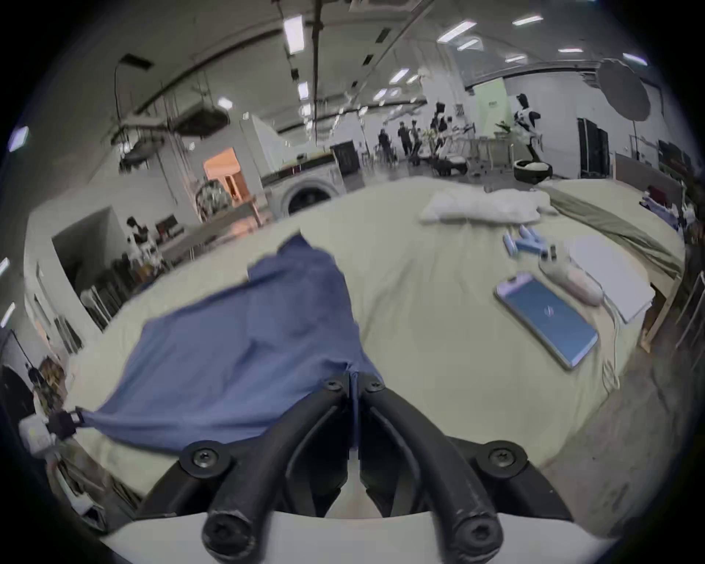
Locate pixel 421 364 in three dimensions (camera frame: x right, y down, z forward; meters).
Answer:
(0.074, 0.088, 0.204)

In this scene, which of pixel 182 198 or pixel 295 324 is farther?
pixel 182 198

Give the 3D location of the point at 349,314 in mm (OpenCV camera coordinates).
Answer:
(-5, 45, 288)

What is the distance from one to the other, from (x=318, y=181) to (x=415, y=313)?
1442 millimetres

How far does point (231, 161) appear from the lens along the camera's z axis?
16.154 ft

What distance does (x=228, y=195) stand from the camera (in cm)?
124.8

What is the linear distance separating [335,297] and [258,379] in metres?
0.17

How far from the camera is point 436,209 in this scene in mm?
471

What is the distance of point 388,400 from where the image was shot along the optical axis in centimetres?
7.9

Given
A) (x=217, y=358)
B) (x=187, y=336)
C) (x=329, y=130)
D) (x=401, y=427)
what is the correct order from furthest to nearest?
(x=329, y=130) → (x=187, y=336) → (x=217, y=358) → (x=401, y=427)

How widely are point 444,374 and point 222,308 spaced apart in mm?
442

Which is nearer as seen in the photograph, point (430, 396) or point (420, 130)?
point (430, 396)

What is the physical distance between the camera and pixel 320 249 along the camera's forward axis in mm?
499

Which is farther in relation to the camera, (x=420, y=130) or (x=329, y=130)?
(x=329, y=130)

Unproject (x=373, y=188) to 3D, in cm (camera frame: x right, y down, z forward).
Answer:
(11.0, -47.8, 99.5)

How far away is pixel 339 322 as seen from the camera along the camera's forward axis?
27.6 cm

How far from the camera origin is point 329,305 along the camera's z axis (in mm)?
310

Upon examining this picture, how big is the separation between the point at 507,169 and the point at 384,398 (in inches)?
203.54

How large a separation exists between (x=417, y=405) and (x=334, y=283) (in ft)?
0.76

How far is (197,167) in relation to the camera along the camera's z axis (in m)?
4.68

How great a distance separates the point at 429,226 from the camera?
46.0 cm

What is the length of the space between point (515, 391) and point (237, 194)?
7.13 metres

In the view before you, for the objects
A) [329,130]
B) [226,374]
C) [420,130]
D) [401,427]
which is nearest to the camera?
[401,427]
